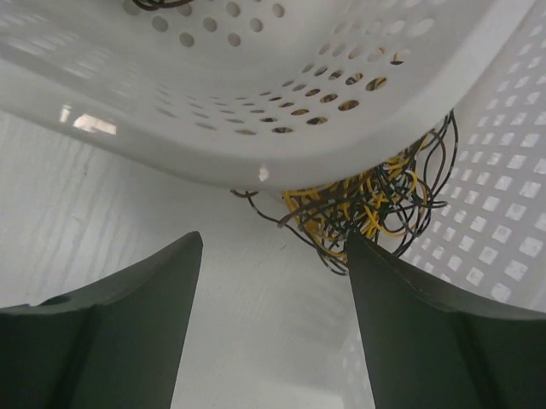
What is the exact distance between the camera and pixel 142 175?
0.159m

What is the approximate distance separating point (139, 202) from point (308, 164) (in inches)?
4.39

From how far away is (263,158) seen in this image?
0.077 meters

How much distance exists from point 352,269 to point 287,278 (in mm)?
69

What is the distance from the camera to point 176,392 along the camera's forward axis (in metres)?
0.204

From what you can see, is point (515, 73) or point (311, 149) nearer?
point (311, 149)

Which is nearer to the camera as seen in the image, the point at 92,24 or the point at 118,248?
the point at 92,24

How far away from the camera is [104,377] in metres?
0.069

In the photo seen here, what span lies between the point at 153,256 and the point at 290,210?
0.079 meters

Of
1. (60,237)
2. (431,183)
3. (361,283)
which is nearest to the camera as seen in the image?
(361,283)

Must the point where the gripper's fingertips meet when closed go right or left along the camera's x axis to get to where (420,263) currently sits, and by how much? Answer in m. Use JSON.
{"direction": "right", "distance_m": 0.075}

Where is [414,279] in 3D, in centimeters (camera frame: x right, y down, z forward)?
(3.9, 2.2, 9.3)

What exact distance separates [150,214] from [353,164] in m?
0.118

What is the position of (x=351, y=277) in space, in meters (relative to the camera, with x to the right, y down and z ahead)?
(0.034, 0.033, 0.148)

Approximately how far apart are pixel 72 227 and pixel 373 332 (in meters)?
0.141

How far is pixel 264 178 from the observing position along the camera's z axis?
7.8 centimetres

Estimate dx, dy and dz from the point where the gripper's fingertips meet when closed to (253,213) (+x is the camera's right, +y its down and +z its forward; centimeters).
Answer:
(-1.1, -1.2, 3.5)

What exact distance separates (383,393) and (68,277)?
15.1 centimetres

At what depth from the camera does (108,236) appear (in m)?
0.162

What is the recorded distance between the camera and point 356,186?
5.90 inches

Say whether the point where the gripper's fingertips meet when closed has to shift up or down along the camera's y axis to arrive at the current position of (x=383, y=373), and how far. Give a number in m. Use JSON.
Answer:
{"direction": "down", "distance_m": 0.036}

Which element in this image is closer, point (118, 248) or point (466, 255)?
point (466, 255)

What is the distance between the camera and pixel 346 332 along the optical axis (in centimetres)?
21.9

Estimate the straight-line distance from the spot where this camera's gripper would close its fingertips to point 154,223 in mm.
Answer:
64

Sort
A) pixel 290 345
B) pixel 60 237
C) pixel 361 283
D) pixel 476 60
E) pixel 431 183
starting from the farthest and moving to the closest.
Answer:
1. pixel 290 345
2. pixel 431 183
3. pixel 60 237
4. pixel 361 283
5. pixel 476 60

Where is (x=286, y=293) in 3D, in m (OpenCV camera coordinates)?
(0.006, 0.057, 0.208)

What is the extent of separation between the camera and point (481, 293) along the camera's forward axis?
0.407 feet
